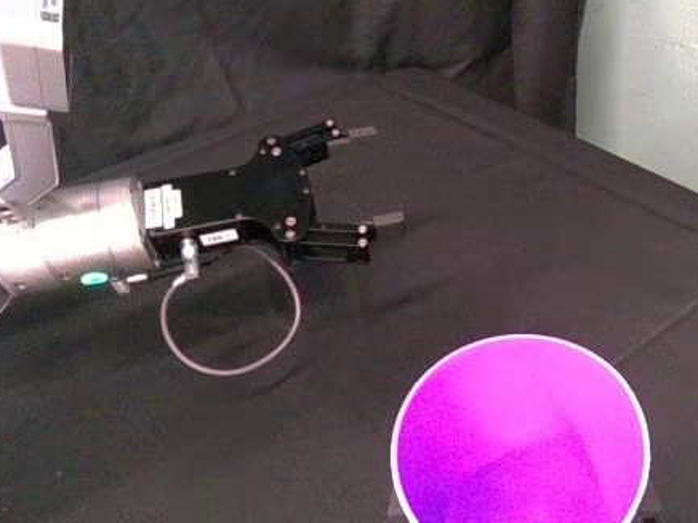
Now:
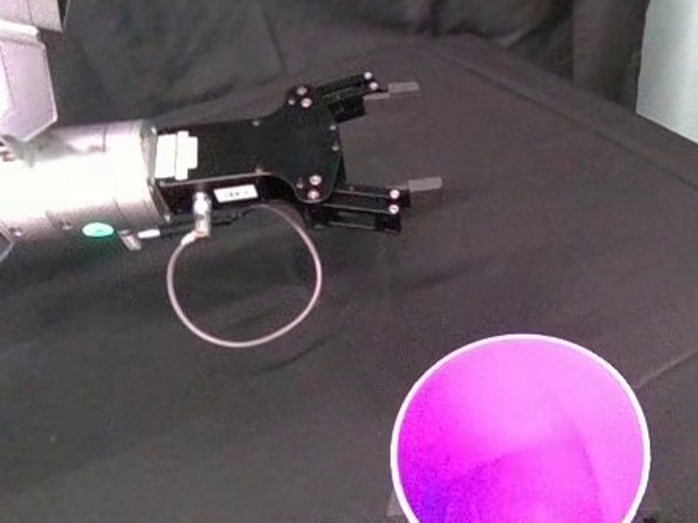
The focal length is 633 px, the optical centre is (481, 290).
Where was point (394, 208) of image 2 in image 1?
[363, 242]
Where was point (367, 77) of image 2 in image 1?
[329, 125]
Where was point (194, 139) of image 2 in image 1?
[177, 191]
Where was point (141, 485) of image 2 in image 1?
[148, 507]
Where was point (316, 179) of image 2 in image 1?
[291, 221]
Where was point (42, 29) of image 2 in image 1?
[51, 111]
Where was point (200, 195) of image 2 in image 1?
[187, 241]
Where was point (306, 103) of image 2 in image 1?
[276, 151]
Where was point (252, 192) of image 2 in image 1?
[233, 235]
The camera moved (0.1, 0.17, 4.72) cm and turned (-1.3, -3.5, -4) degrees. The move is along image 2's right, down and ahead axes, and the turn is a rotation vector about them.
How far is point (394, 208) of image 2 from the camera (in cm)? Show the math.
In image 1: (363, 242)
Lens distortion: small
With the camera's turn undone = (363, 242) rotated by (1.3, 3.5, 4) degrees = (406, 221)
Disparity in y = 221 - 208 = 13 px
Pixels from centre = 221 - 290 = -69 px
Depth = (focal length * move down - pixels from centre * move ahead) / disparity = (633 * 0.17 - (-69) * 4.72) / 13 = (107.61 - (-325.68)) / 13 = 433.29 / 13 = 33.3 cm
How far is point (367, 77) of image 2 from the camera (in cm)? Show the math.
In image 1: (329, 125)
Lens distortion: small
With the camera's turn undone = (329, 125) rotated by (1.3, 3.5, 4) degrees = (381, 103)
Disparity in y = 103 - 77 = 26 px
Pixels from centre = 103 - 290 = -187 px
Depth = (focal length * move down - pixels from centre * move ahead) / disparity = (633 * 0.17 - (-187) * 4.72) / 26 = (107.61 - (-882.64)) / 26 = 990.25 / 26 = 38.1 cm
